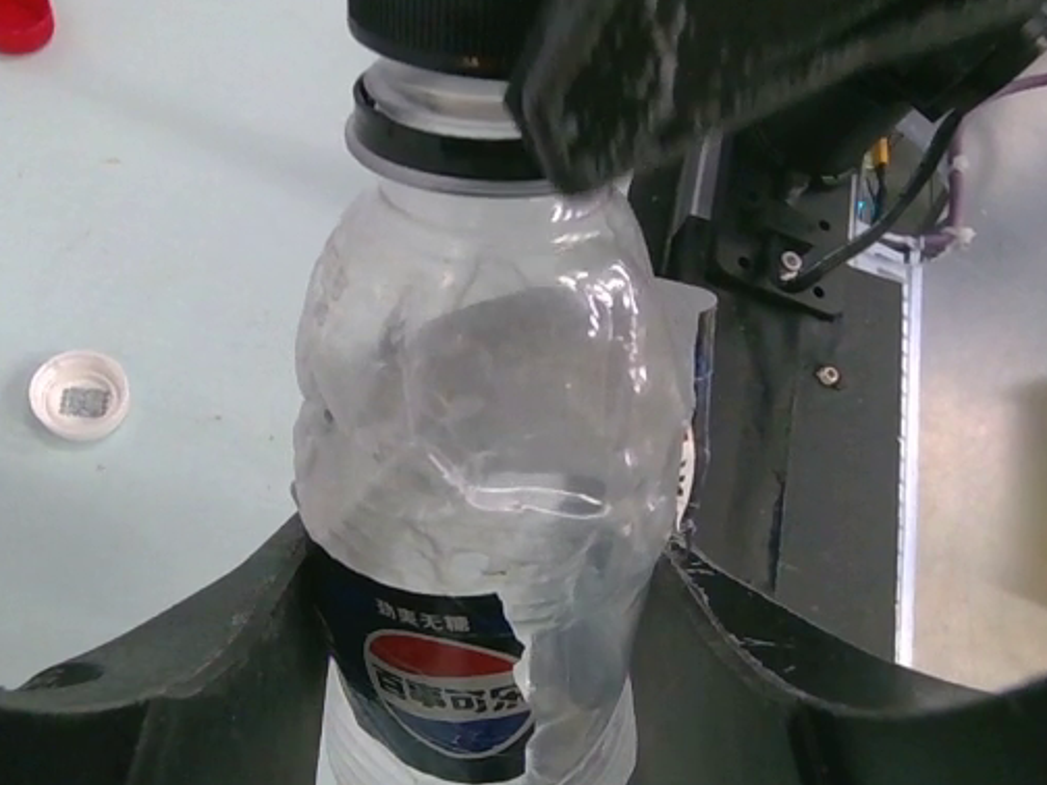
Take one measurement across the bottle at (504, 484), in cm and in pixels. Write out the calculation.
Real size ≈ 5.0 cm
Endpoints: (295, 455), (673, 509)
Size in pixels = √((673 - 295)² + (509 - 455)²) = 382 px
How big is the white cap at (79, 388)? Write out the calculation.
Real size ≈ 3.2 cm
Endpoints: (79, 352), (79, 441)
Size in pixels = 441 - 352 = 89 px
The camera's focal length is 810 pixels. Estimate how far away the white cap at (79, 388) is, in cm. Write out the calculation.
Depth = focal length · real size / size in pixels = 810 · 3.2 / 89 = 29.1 cm
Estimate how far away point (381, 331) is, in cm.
9.1
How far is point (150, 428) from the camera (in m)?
0.29
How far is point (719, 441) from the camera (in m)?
0.35
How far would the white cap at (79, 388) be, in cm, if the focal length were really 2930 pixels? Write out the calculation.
Depth = focal length · real size / size in pixels = 2930 · 3.2 / 89 = 105.3 cm
